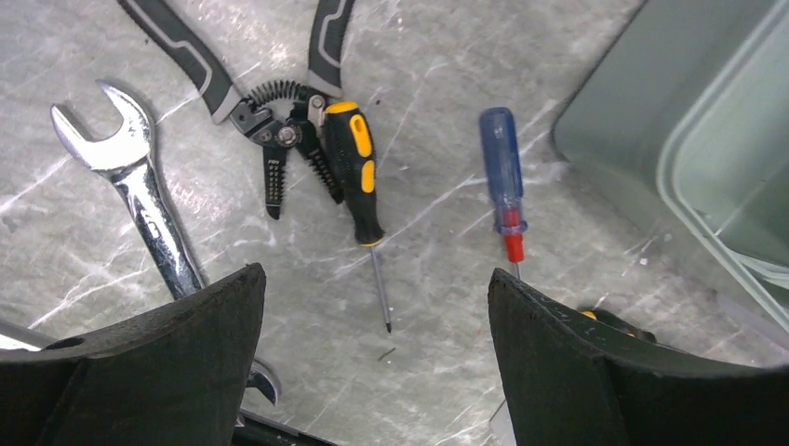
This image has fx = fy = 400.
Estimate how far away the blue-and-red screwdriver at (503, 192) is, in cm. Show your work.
Physical size ≈ 2.1 cm
Edges: (488, 194), (523, 190)
Size in pixels = √((523 - 488)² + (194 - 190)²) = 35 px
Depth = focal length · physical size / size in pixels = 400 · 2.1 / 35 = 24.0 cm
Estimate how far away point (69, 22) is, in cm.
19.0
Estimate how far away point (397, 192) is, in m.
0.255
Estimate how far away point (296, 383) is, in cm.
28.3
